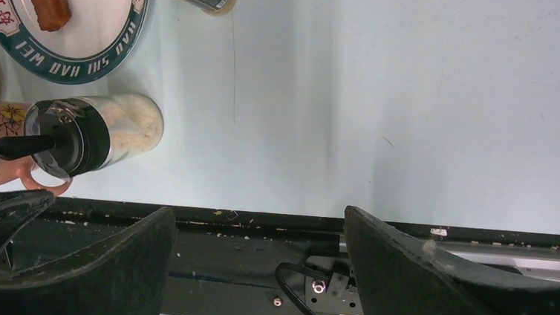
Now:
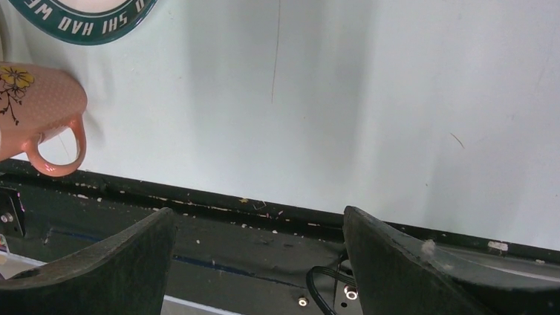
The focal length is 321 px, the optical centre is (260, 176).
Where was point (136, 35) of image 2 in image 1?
[116, 74]
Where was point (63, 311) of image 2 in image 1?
on the gripper
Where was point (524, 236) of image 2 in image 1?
[456, 219]
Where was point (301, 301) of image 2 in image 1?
[275, 302]
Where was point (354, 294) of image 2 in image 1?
[321, 287]
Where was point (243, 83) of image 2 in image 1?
[209, 108]
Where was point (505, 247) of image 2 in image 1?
[444, 233]
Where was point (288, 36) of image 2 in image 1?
[243, 67]
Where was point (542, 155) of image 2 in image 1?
[454, 148]
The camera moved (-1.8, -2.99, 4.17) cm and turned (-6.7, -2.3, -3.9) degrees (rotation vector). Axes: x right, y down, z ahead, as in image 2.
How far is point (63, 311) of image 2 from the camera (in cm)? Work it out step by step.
Match in image 1: it moves with the camera, so can't triangulate
Estimated depth: about 6.5 cm
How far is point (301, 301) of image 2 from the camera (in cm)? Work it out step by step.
Match in image 1: (275, 302)
Lens distortion: small
Corrected for the turn = (275, 302) rotated by (6.7, 2.3, 3.9) degrees = (280, 262)
Disparity in y = 262 - 301 = -39 px
Pixels from centre = 262 - 176 = 86 px
Depth = (focal length * move down - pixels from centre * move ahead) / disparity = (321 * (-2.99) - 86 * 4.17) / (-39) = (-959.79 - 358.62) / (-39) = -1318.41 / (-39) = 33.8 cm
